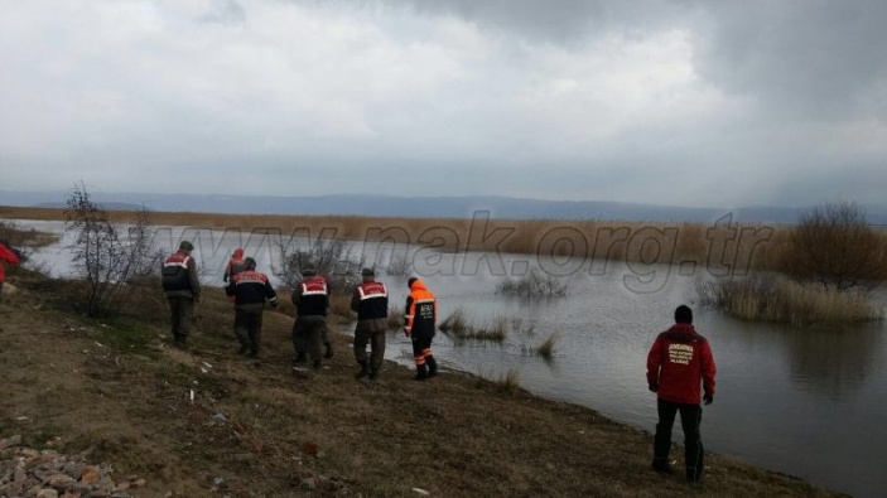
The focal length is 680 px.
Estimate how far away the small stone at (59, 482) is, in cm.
480.9
